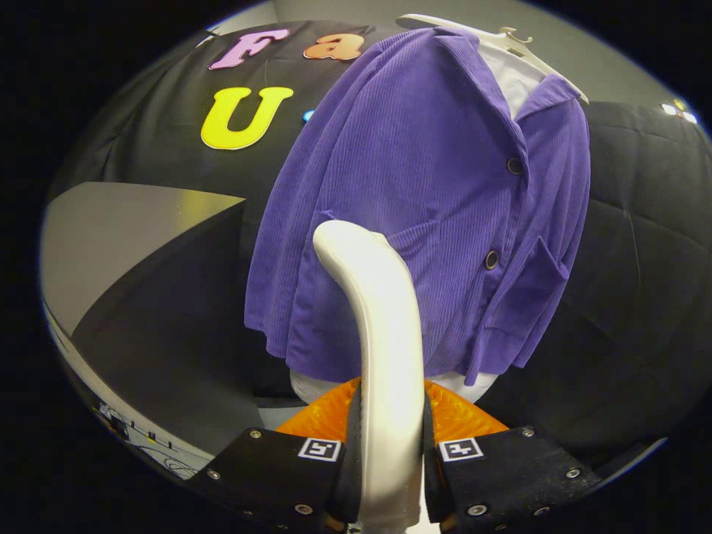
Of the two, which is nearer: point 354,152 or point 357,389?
point 357,389

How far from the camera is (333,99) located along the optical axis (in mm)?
205

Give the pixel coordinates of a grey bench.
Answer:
[117,237]

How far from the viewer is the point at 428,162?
219 millimetres

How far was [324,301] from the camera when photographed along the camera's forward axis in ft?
0.741

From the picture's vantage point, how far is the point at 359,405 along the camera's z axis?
0.101 m

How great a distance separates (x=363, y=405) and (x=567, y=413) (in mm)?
824

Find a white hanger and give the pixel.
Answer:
[503,37]

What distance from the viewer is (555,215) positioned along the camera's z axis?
22.3cm

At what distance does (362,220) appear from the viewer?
9.36 inches

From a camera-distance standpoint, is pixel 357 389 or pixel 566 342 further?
pixel 566 342

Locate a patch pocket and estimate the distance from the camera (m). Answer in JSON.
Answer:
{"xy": [540, 278], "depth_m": 0.231}

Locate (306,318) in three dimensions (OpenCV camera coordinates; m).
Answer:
(-0.050, 0.057, 0.232)

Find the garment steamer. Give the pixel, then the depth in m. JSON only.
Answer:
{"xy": [377, 326], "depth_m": 0.120}

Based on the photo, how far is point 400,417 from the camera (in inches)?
3.46

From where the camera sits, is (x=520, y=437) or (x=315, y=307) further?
(x=315, y=307)

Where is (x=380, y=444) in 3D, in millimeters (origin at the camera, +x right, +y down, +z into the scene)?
(7, 89, 79)

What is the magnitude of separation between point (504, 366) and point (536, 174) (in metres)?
0.313

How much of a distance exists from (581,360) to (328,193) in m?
0.798

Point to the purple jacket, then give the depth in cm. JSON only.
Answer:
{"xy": [429, 193], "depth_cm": 23.2}

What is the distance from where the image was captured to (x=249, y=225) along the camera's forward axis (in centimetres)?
77.6

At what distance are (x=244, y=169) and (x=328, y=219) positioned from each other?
0.672m

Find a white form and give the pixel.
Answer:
[480, 384]
